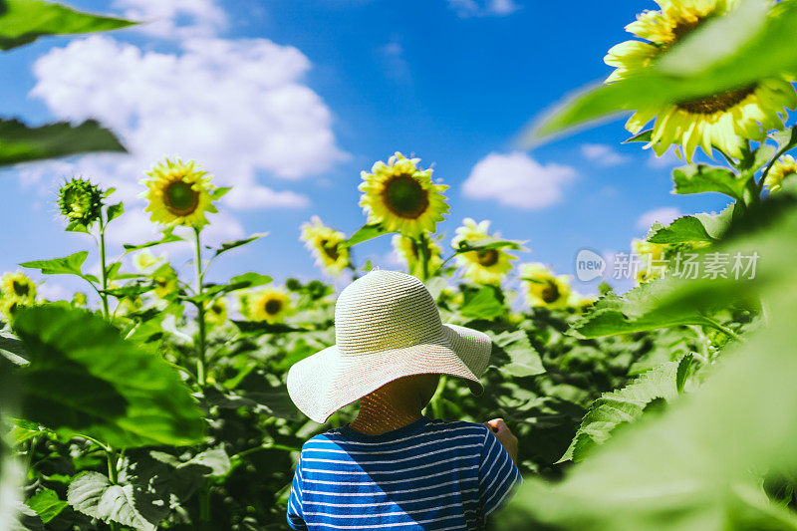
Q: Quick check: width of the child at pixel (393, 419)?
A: About 0.33 meters.
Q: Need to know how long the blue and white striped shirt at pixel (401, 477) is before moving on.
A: About 0.37 meters.
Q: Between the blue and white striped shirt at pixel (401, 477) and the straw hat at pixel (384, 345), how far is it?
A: About 0.23 meters.
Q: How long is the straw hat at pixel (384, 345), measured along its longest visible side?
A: About 0.35 meters.
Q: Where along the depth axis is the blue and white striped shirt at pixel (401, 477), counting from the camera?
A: About 1.56 meters.
